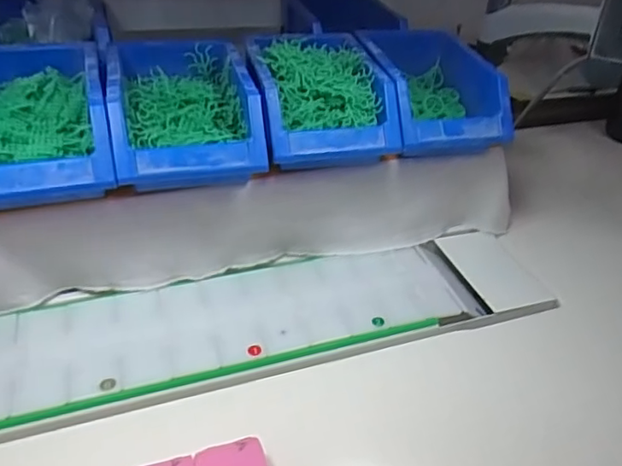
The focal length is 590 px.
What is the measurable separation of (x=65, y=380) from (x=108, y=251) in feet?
0.40

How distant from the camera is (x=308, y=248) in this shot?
0.61 meters

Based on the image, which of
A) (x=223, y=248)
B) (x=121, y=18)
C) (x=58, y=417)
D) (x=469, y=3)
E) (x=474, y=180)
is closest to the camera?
(x=58, y=417)

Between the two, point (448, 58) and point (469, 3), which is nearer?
point (448, 58)

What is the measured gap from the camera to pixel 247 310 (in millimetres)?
541

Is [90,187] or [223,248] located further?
[223,248]

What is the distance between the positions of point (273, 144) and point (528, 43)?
0.77m

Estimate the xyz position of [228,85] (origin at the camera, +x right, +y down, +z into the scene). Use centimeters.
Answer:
(-7.9, -14.3, 57.9)

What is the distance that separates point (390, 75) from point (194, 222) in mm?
235

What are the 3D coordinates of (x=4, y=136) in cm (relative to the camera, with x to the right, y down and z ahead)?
(-24.1, -7.7, 48.7)

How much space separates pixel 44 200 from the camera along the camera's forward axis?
1.588 ft

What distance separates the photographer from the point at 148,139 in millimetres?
519

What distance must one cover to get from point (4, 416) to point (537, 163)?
2.478 ft

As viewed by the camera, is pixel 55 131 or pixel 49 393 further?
pixel 55 131

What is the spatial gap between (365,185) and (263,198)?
10.6 cm

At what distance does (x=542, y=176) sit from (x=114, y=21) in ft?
2.10

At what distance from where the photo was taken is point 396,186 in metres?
0.61

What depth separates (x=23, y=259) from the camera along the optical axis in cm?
52.1

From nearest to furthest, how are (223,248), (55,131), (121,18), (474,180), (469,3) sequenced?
(55,131) < (223,248) < (474,180) < (121,18) < (469,3)

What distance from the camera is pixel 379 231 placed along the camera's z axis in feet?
2.07

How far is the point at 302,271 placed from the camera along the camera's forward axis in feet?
1.94

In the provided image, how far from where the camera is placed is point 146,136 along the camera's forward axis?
0.52 metres

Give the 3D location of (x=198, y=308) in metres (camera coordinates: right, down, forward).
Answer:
(-0.101, 0.069, 0.544)
